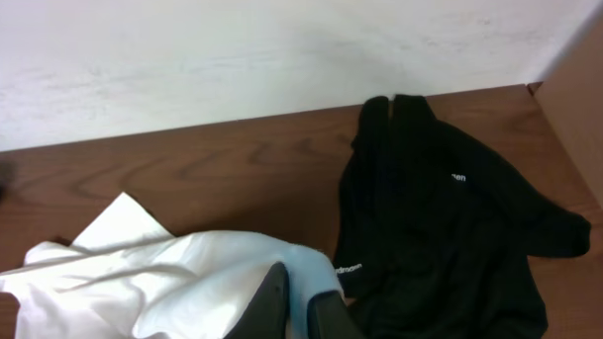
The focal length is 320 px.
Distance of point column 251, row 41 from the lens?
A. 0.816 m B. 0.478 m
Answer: B
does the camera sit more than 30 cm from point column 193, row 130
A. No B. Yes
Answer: B
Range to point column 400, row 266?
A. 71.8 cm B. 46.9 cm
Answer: B
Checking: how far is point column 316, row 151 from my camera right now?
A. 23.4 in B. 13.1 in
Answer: A
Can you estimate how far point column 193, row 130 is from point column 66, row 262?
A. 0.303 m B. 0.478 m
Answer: A
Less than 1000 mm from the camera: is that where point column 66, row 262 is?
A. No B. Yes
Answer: B
